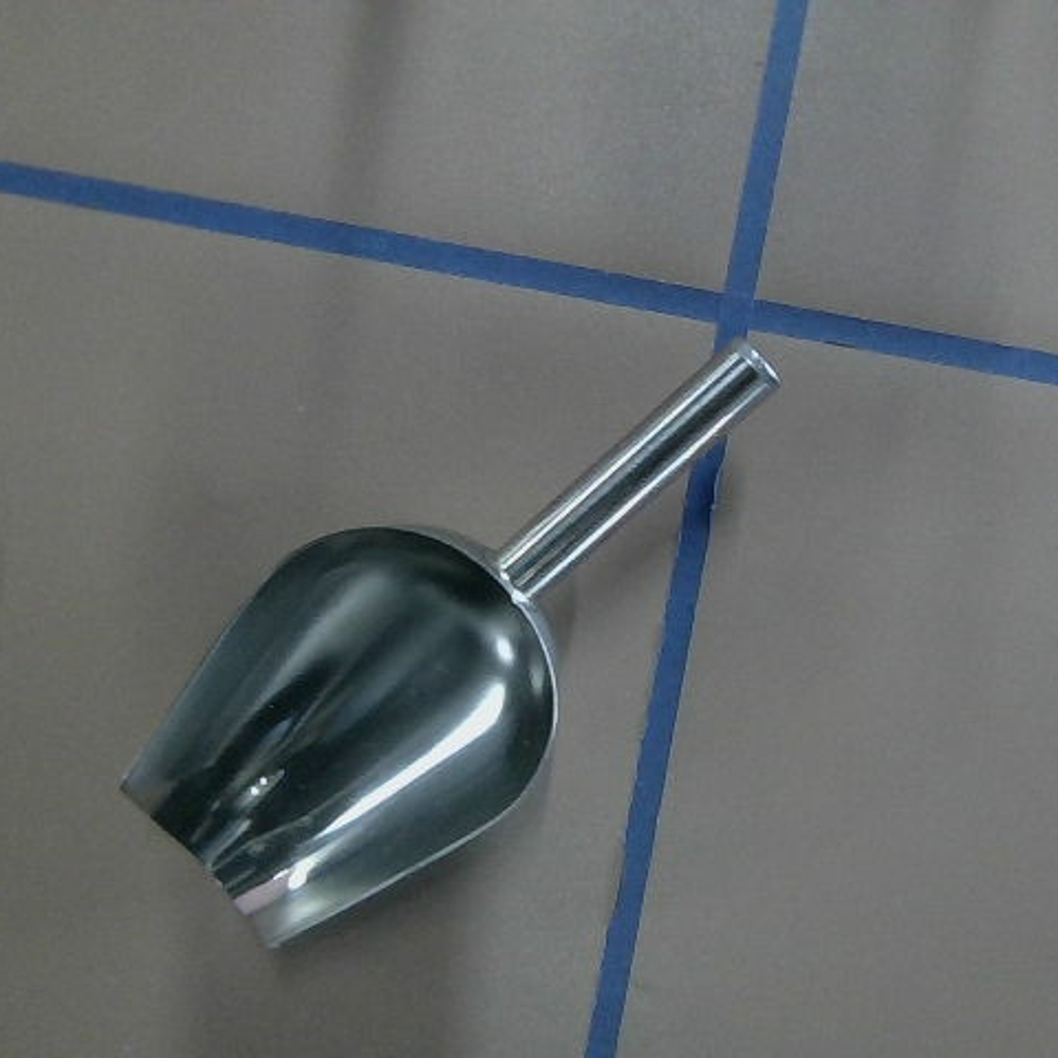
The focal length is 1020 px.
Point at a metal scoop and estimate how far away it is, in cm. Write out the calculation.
Pixel: (355, 719)
Edge pixels: (209, 873), (744, 339)
Apparent size = sqrt((744 - 209)^2 + (873 - 339)^2) = 756 px
Actual size ≈ 22.9 cm
Depth = focal length * actual size / apparent size = 1020 * 22.9 / 756 = 30.9 cm
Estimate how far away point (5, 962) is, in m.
0.331
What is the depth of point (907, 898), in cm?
33.7
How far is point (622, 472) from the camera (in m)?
0.282
